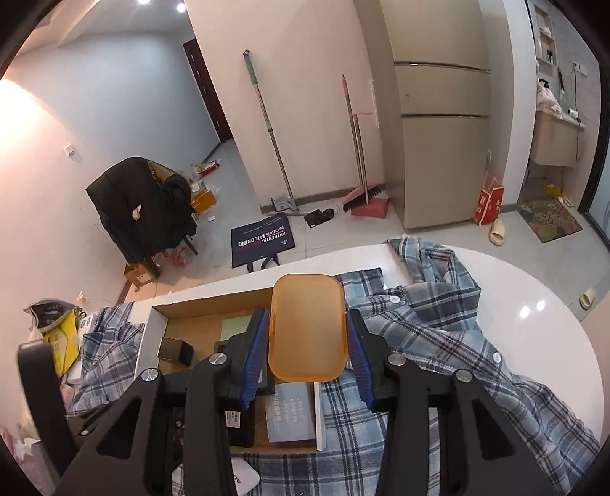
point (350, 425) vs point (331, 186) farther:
Point (331, 186)
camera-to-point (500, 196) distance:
41.1 inches
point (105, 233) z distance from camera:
55.1 inches
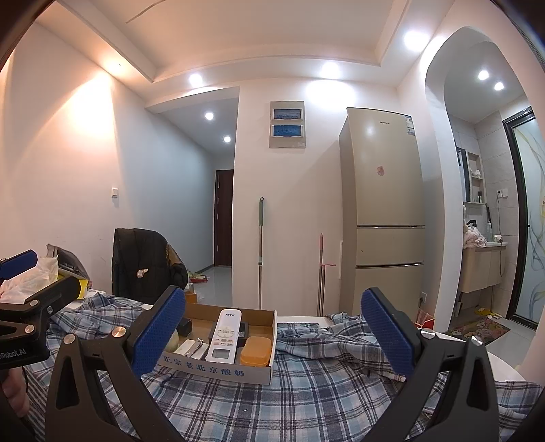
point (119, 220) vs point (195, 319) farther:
Point (119, 220)
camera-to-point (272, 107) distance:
68.8 inches
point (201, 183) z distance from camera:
152.5 inches
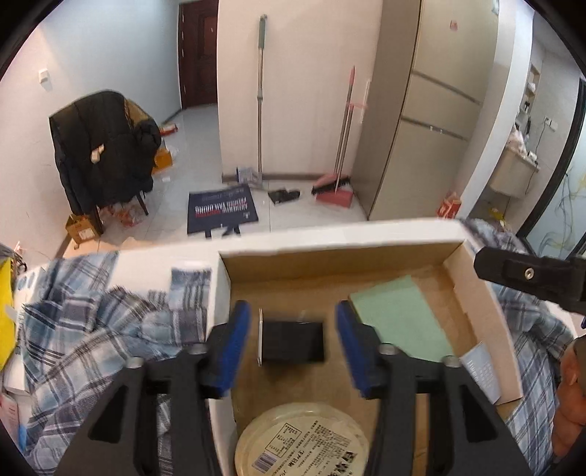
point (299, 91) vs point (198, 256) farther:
Point (299, 91)
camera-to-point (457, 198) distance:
51.3 inches
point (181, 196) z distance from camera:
57.2 inches
